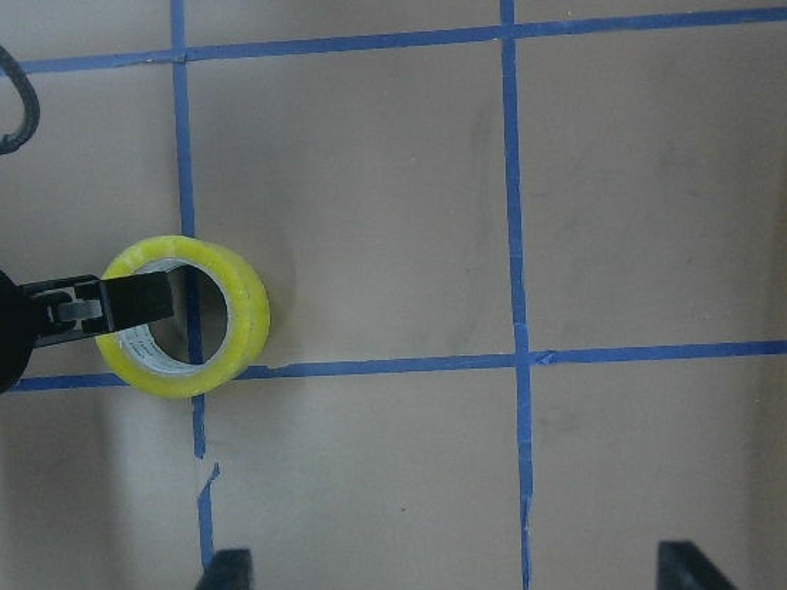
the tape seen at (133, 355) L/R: left
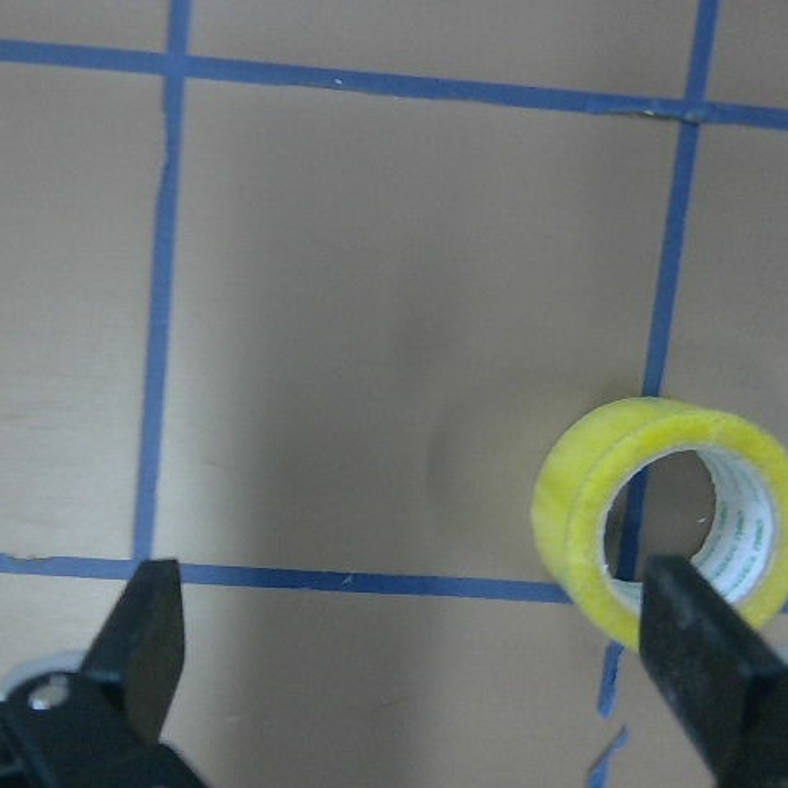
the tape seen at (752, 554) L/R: right
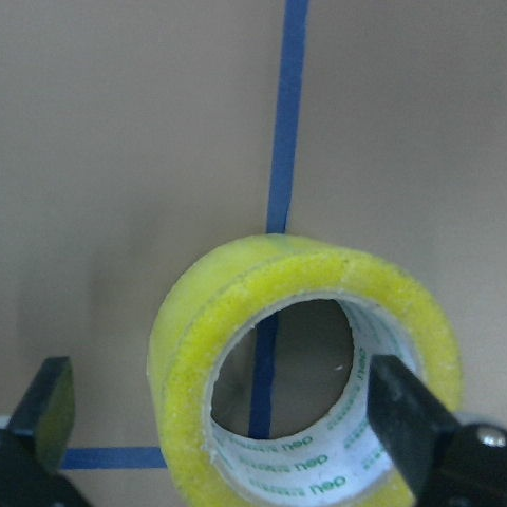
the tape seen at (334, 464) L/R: right
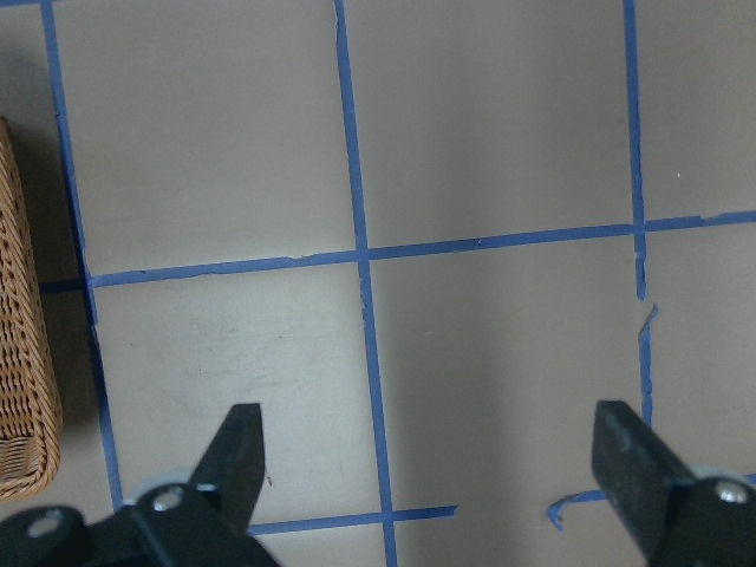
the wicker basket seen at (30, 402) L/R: left
